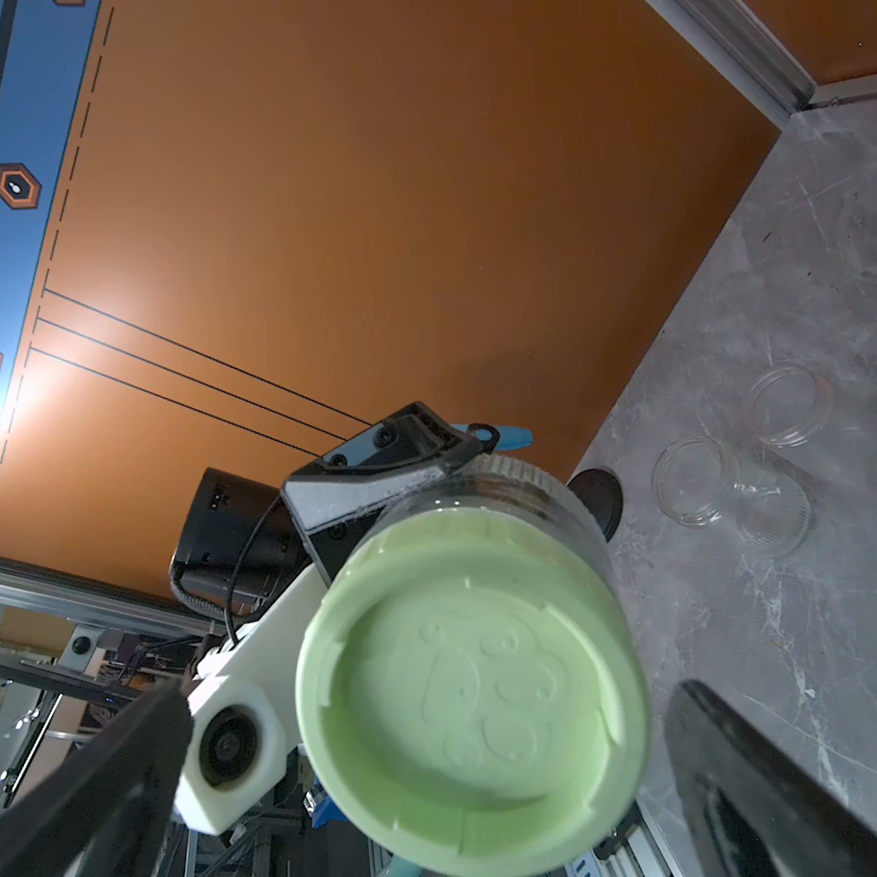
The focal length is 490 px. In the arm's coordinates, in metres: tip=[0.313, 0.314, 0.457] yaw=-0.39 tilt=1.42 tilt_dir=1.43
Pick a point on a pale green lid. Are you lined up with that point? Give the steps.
Pale green lid: at (473, 692)
Going straight down, the gripper lands at: (564, 742)
Gap right in the image ≈ -0.009 m
Gap up in the image ≈ 0.009 m
Image right, in the arm's axes = (cos(yaw), sin(yaw)) = (cos(-0.39), sin(-0.39)) = (0.925, -0.380)
Image up, in the arm's axes = (-sin(yaw), cos(yaw)) = (0.380, 0.925)
Move = gap right * image right + gap up * image up = -0.009 * (0.925, -0.380) + 0.009 * (0.380, 0.925) = (-0.005, 0.012) m
Goal = tip + move = (0.313, 0.314) + (-0.005, 0.012) = (0.308, 0.326) m
Length of the move = sqrt((-0.005)^2 + 0.012^2) = 0.013 m
Lined up (within 0.02 m)? 0.013 < 0.02, so yes
